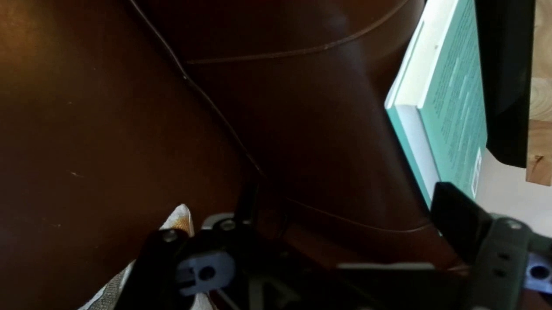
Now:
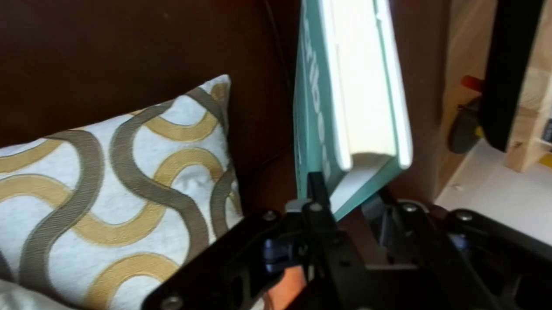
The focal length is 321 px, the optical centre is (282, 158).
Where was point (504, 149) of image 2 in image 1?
[522, 165]
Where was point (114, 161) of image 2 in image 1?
out of view
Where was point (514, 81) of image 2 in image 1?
[517, 96]
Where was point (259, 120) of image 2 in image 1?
hidden
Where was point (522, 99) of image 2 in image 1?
[534, 112]
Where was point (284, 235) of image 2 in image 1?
on the gripper
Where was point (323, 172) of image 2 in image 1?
moved
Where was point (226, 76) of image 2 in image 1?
[182, 206]
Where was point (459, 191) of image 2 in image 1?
hidden
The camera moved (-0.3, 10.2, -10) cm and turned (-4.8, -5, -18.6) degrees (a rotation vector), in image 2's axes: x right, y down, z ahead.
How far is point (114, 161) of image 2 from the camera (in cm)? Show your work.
In image 1: out of view, so can't triangulate
Estimated depth ≈ 31.9 cm
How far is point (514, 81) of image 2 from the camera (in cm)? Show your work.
In image 1: (517, 96)
Lens distortion: small
Without the rotation = (517, 96) rotated by (4.8, 5, 18.6) degrees = (578, 153)
Parallax in y = 153 − 81 = 72 px
Pixels from centre = 153 − 158 = -5 px
Depth = (focal length × move down − pixels from centre × move ahead) / parallax = (321 × 10.2 − (-5) × (-10)) / 72 = (3274.2 − 50) / 72 = 3224.2 / 72 = 44.8 cm
